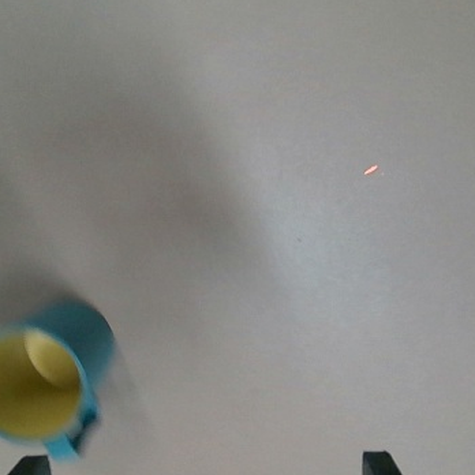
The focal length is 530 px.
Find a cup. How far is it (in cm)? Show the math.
Pixel: (34, 376)
Edge pixels: (12, 439), (69, 302)
Size in pixels = √((69 - 12)² + (439 - 302)²) = 148 px
Real size ≈ 11.3 cm
Depth = focal length · real size / size in pixels = 530 · 11.3 / 148 = 40.5 cm
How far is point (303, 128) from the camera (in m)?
0.413
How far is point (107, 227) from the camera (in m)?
0.426
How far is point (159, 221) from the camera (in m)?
0.425
